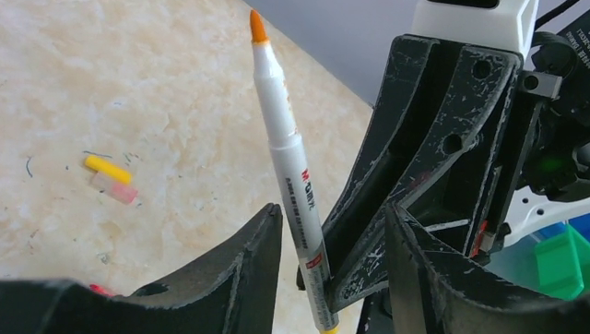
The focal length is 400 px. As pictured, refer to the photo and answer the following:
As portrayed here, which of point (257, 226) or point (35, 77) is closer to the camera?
point (257, 226)

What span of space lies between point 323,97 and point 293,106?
2.85 inches

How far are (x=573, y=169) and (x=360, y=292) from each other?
195 millimetres

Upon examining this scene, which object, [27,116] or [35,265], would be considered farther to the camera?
[27,116]

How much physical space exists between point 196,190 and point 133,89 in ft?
0.441

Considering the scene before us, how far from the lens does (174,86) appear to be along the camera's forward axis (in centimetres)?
48.6

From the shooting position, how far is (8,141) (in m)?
0.362

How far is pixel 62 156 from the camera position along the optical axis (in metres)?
0.378

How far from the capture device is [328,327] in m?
0.162

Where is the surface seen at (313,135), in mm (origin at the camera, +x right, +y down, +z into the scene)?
(28, -46, 578)

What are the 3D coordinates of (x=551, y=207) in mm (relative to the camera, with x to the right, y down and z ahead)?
(281, 44, 410)

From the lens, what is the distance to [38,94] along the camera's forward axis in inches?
15.57

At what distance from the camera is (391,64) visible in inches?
7.19

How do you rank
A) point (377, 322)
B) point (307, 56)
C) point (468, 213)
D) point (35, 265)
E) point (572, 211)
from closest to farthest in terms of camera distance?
1. point (468, 213)
2. point (35, 265)
3. point (572, 211)
4. point (377, 322)
5. point (307, 56)

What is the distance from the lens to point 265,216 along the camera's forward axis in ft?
0.414

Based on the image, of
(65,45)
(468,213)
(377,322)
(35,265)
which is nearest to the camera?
(468,213)

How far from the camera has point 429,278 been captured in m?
0.080

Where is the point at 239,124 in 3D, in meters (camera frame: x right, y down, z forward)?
(-0.069, -0.054, 0.512)

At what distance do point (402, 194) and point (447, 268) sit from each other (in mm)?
72

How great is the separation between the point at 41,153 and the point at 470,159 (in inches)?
14.18

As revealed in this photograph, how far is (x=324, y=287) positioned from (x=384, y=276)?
0.027m

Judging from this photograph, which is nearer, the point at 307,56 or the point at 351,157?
the point at 351,157

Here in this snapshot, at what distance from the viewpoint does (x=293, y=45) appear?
659 mm
